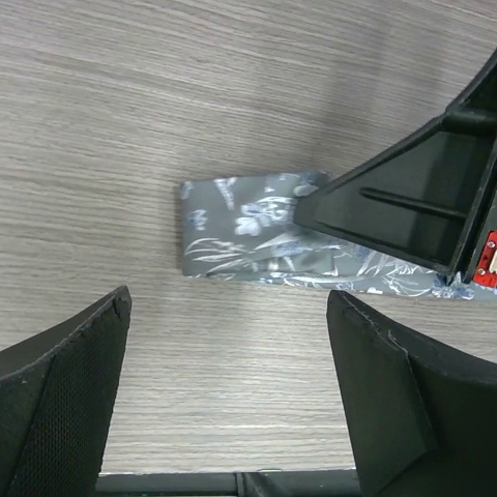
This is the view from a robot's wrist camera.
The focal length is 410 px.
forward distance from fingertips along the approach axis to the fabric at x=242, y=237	6.2 cm
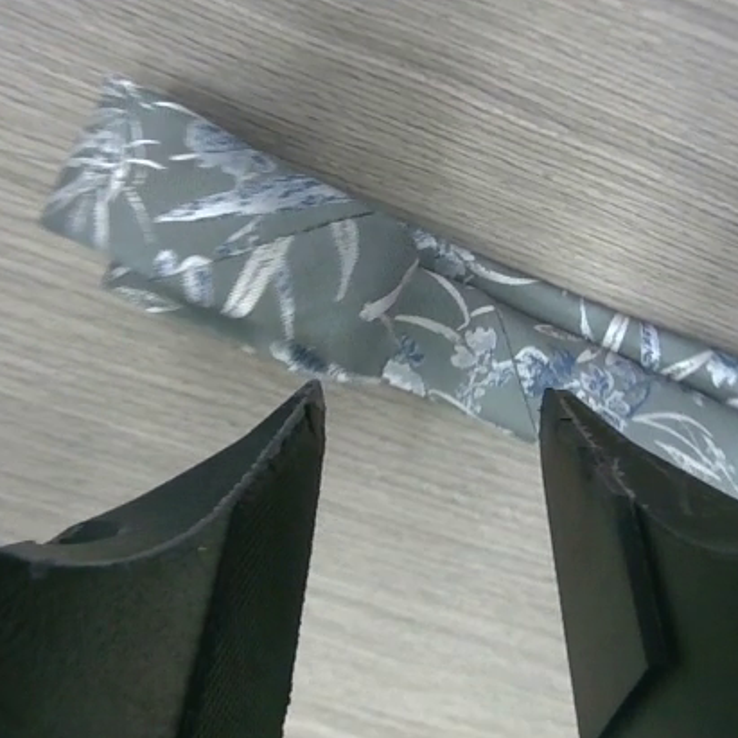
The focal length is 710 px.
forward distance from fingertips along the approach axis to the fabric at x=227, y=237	2.2 cm
